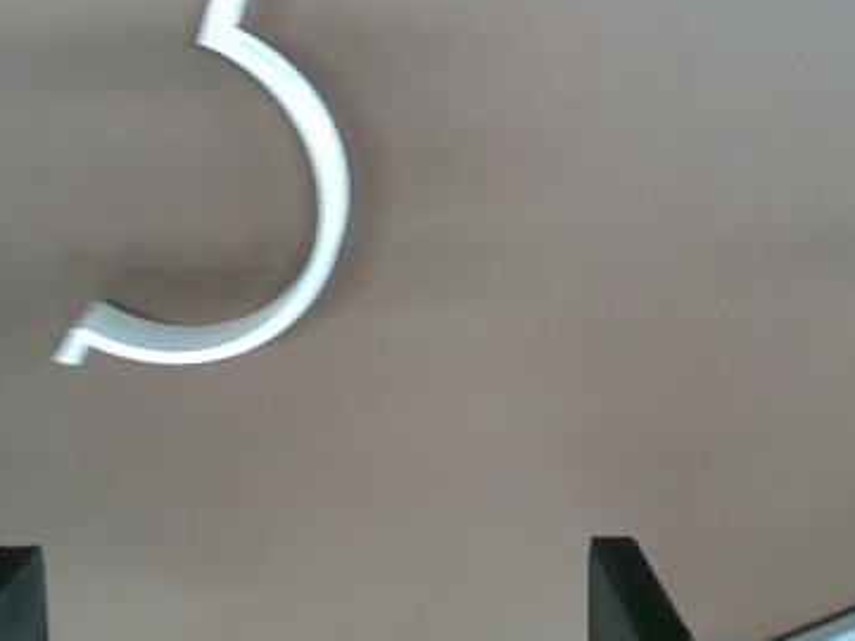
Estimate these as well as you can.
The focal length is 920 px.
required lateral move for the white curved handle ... left
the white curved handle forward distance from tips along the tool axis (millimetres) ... 267
